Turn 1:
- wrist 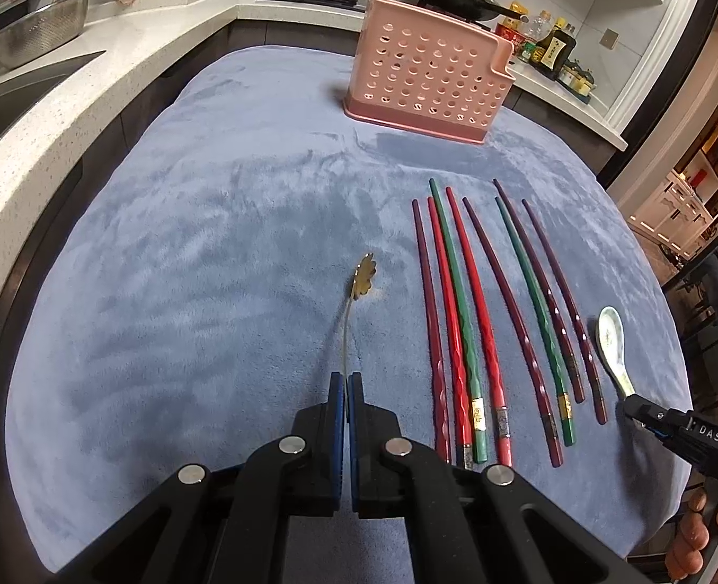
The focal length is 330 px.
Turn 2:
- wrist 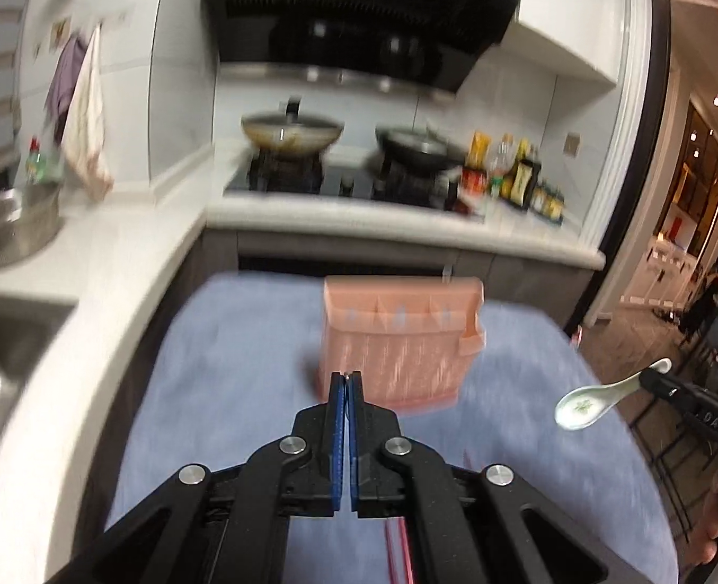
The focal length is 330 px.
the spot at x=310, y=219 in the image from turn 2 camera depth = 741 millimetres
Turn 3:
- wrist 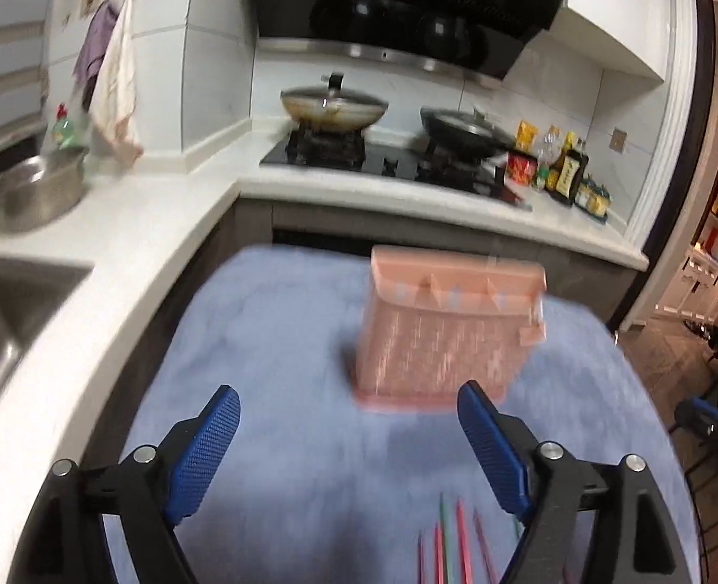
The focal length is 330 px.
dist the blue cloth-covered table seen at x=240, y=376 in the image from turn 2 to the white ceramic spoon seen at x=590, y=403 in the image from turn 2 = 397 millimetres
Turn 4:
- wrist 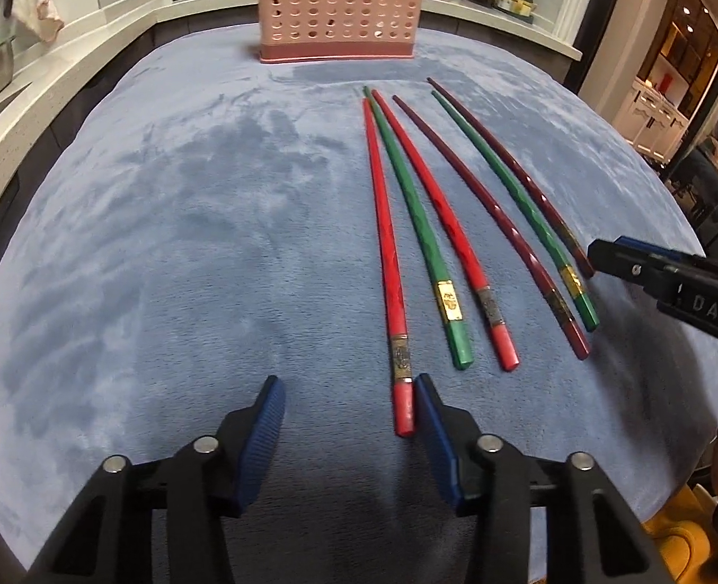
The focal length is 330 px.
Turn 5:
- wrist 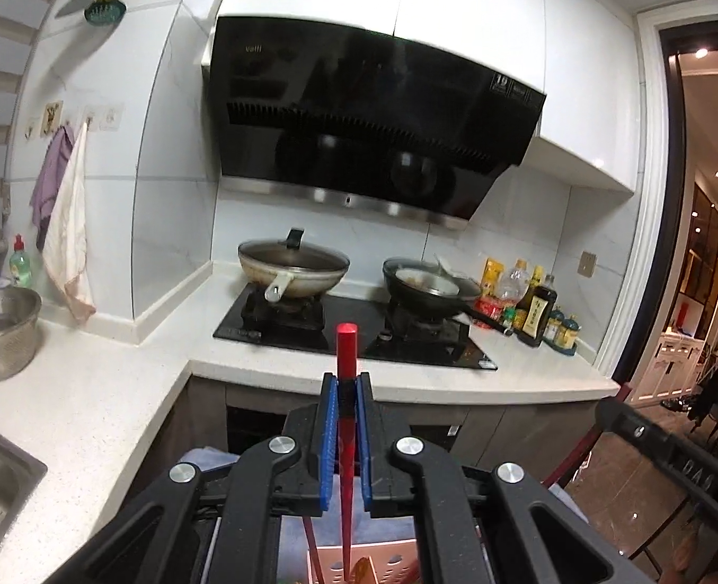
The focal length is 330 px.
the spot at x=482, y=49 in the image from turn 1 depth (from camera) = 256 millimetres
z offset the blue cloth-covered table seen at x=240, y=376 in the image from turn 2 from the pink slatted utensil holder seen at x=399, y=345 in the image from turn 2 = 70 millimetres
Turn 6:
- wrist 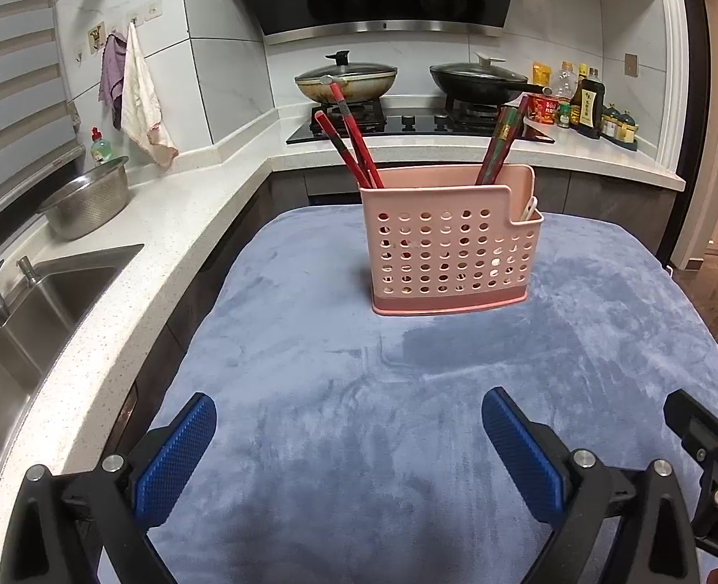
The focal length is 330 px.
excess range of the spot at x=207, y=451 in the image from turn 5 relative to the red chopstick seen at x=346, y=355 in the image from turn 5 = 345 millimetres
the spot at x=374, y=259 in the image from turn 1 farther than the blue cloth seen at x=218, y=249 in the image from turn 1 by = 29 millimetres
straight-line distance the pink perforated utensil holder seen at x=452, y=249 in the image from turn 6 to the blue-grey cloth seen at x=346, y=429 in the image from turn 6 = 189 millimetres
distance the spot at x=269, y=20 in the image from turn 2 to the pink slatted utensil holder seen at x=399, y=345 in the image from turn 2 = 1049 millimetres
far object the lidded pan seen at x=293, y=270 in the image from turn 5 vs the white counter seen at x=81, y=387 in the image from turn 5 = the lidded pan
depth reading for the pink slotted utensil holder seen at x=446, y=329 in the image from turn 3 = 260 millimetres
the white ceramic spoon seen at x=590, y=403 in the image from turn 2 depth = 237 millimetres
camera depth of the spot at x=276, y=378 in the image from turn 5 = 646 millimetres
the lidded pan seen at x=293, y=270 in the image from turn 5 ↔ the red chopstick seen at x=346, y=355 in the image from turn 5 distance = 687 millimetres
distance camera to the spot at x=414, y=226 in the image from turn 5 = 1188 millimetres
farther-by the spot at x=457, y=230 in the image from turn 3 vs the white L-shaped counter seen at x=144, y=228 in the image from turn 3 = 325 millimetres
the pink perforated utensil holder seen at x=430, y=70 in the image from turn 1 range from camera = 282 millimetres
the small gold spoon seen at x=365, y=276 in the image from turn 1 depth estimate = 206 millimetres
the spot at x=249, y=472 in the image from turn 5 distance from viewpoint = 62 millimetres
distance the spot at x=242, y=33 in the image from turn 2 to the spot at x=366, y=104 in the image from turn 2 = 547 millimetres
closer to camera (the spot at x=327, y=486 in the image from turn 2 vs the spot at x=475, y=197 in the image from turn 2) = the spot at x=327, y=486 in the image from turn 2
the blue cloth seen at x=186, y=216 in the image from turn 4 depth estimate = 149 millimetres
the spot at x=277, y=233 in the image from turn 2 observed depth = 753 millimetres
